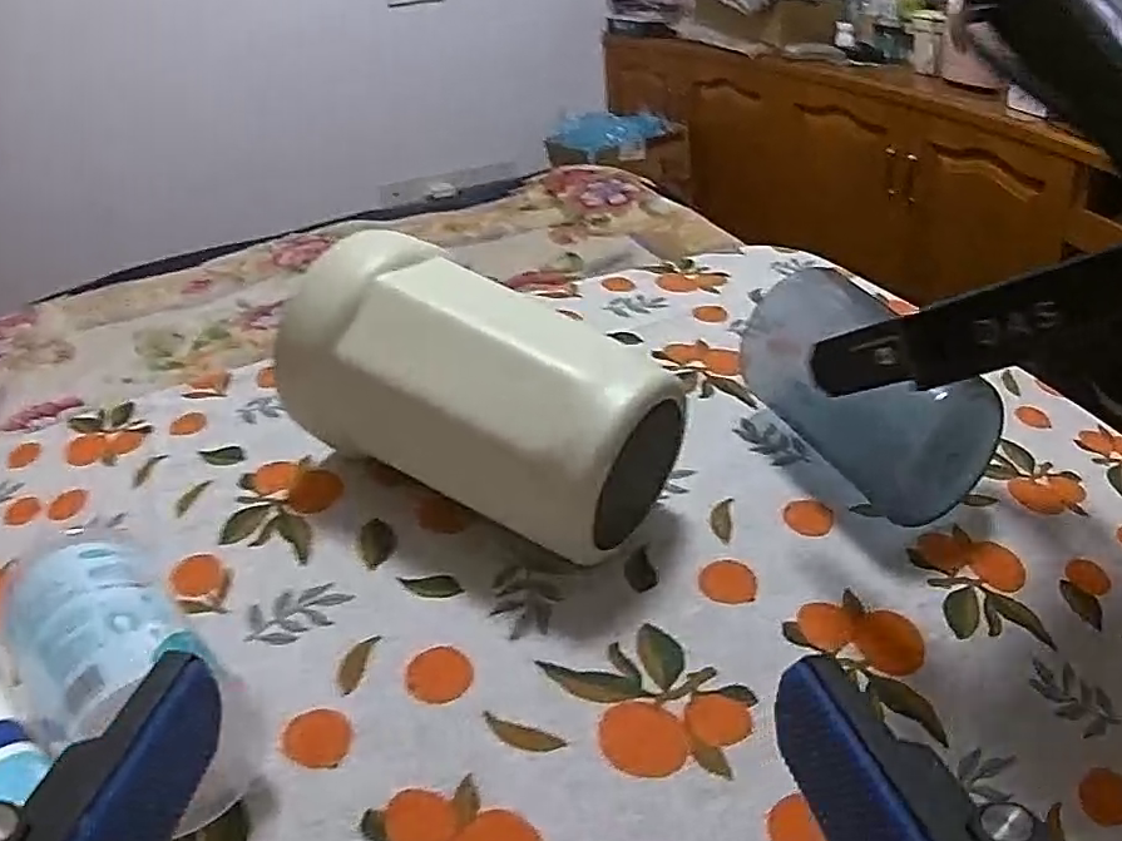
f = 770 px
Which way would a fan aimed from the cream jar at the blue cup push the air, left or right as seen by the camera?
right
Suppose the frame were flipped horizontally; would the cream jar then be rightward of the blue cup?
yes
